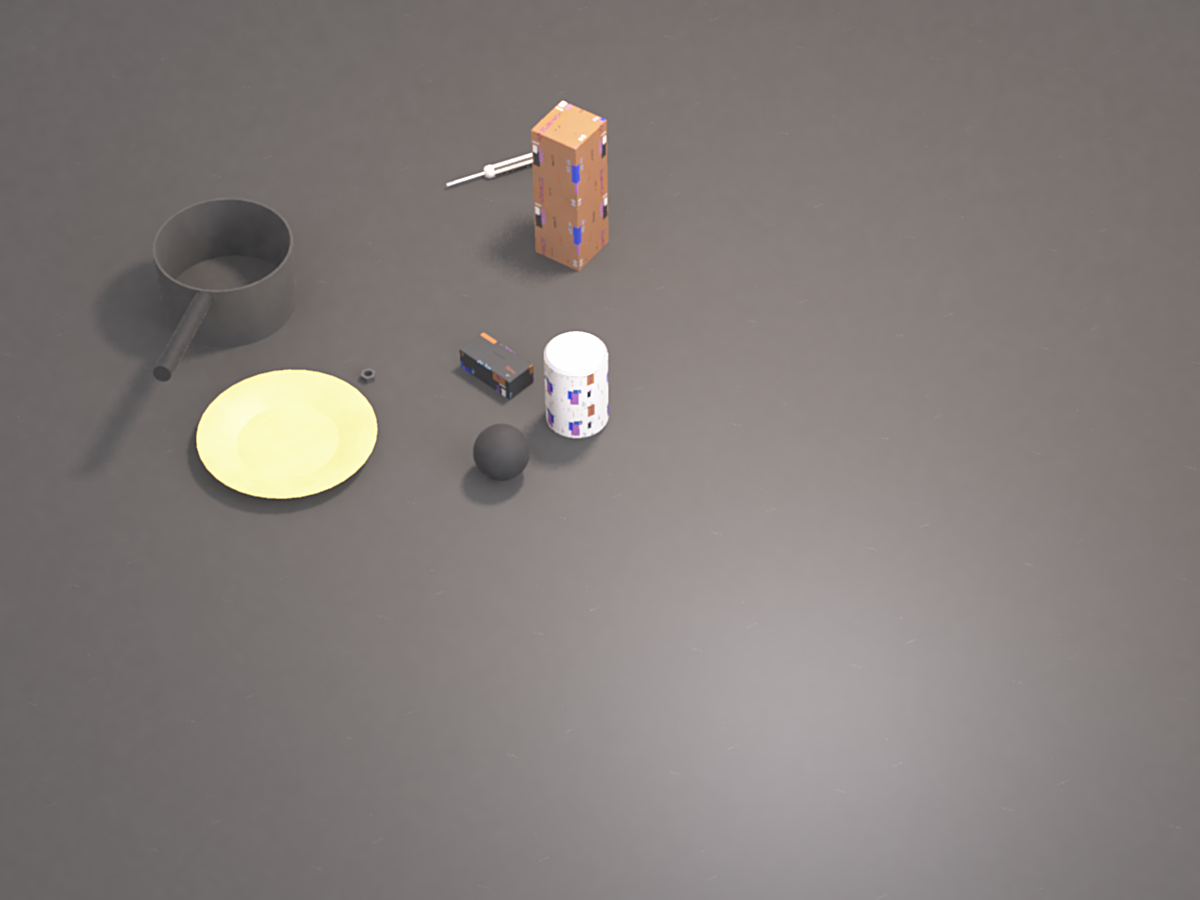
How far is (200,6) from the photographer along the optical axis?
4.625 m

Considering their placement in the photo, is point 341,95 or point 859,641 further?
point 341,95

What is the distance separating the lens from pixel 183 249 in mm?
4227

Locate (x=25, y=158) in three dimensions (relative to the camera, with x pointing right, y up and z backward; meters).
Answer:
(-0.741, 0.376, -4.410)

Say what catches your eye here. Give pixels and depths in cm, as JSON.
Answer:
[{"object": "box", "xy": [496, 366], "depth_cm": 408.3}]

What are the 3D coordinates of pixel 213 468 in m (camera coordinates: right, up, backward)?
(-0.451, -0.022, -3.990)

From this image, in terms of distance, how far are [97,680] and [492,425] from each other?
549mm

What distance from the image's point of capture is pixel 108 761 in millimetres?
3706

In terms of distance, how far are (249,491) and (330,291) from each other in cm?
36.6

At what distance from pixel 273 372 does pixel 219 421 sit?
97 millimetres

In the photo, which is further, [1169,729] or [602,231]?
[602,231]

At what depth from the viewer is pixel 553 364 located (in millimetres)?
3970

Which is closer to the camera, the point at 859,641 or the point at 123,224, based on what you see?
the point at 859,641

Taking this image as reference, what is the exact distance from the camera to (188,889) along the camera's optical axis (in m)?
3.583

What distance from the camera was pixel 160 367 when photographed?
395.7 centimetres

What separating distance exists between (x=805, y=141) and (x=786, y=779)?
3.460ft

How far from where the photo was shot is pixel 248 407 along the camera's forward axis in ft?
13.359

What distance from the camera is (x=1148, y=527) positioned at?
3.925 m
